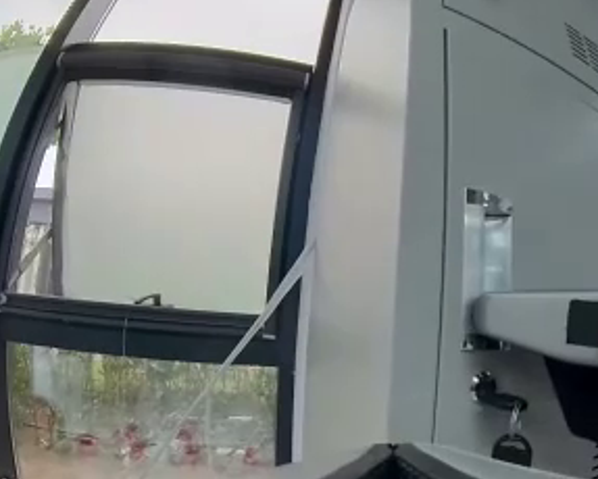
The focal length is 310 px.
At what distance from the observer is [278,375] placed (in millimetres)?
760

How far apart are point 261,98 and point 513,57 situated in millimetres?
966

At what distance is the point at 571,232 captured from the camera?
19.1 centimetres

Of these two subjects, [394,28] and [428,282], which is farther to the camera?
[394,28]

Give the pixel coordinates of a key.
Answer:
(509, 442)

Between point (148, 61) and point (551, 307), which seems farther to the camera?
point (148, 61)

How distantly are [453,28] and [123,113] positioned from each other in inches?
44.01

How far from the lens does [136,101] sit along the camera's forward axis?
1057 mm

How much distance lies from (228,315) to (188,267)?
0.797 feet

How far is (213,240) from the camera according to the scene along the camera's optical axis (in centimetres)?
98.4

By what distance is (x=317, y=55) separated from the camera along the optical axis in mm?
1015

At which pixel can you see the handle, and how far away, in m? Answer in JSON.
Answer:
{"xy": [492, 236], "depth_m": 0.181}

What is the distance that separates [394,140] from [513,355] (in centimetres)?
16.6

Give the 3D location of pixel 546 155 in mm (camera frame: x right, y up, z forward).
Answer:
(194, 78, 205)

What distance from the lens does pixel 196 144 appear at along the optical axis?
1043 mm

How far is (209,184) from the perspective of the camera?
1.02 m

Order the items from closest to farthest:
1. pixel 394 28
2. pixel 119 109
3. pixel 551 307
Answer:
pixel 551 307, pixel 394 28, pixel 119 109

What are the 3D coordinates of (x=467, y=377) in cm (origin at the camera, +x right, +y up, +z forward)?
(9.9, -8.3, 15.8)

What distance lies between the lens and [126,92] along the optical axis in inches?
41.71
